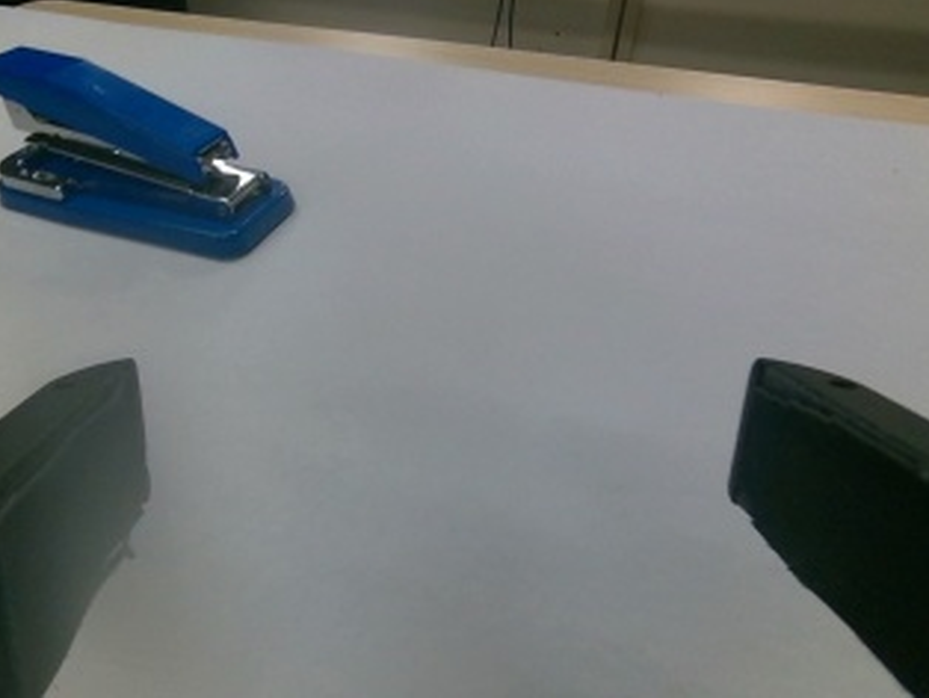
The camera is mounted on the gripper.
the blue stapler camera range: 10.2 in
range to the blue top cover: 9.8 in
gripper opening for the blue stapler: 2.2 in
